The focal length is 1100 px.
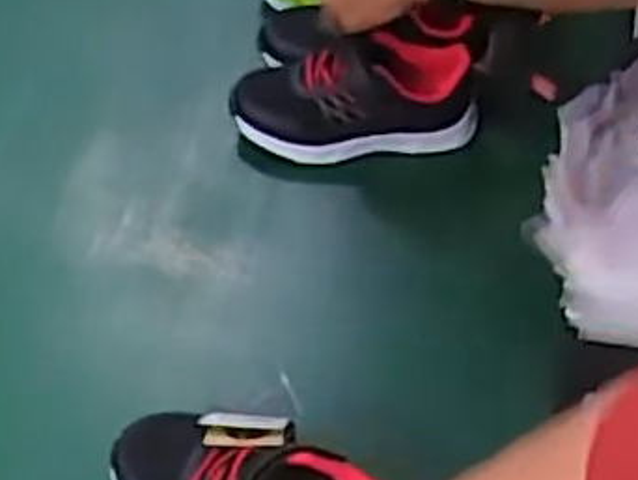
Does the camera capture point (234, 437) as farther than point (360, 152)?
No

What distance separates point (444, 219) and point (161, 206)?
22.3 centimetres

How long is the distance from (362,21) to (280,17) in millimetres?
146

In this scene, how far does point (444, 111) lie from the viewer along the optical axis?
2.895 feet

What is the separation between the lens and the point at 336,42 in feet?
2.86

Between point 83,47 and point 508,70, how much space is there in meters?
0.73

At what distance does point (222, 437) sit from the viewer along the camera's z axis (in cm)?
64.1

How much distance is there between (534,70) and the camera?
88.5cm

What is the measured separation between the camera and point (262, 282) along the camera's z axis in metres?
0.83

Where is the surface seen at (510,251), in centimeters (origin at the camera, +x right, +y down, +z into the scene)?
(14.6, 0.8, 85.1)

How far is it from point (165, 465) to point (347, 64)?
0.36 meters

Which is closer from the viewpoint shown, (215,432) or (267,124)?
(215,432)

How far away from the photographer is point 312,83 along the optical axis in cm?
89.2

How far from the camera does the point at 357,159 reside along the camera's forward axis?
2.916 ft

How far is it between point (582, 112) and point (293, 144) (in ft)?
0.84

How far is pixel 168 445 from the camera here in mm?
661

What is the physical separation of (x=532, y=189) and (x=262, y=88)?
231 millimetres

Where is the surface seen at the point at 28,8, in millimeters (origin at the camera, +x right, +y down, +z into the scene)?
(-356, -284, 1338)

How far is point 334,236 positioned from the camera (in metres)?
0.85

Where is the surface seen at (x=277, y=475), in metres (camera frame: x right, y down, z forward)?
(-0.024, 0.132, 0.621)
